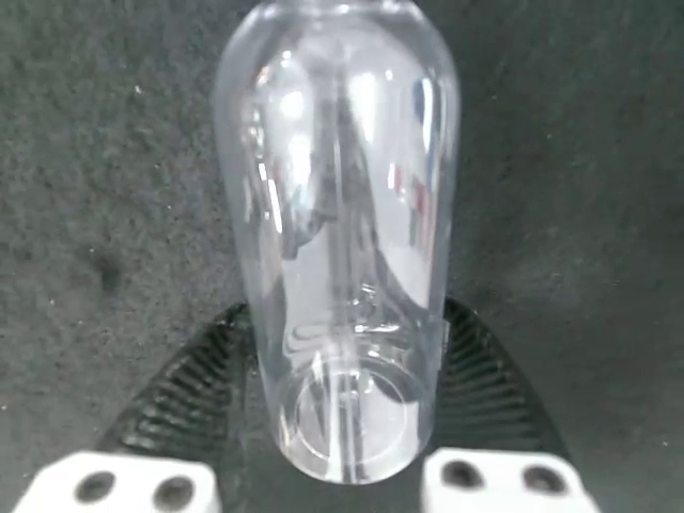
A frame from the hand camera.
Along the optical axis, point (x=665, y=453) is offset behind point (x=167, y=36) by 2 in.
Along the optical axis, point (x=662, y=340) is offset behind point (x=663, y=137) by 1 in.
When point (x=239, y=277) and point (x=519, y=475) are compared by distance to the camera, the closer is point (x=519, y=475).
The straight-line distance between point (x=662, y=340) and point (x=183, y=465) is 6 in.
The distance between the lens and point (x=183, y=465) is 3 in.
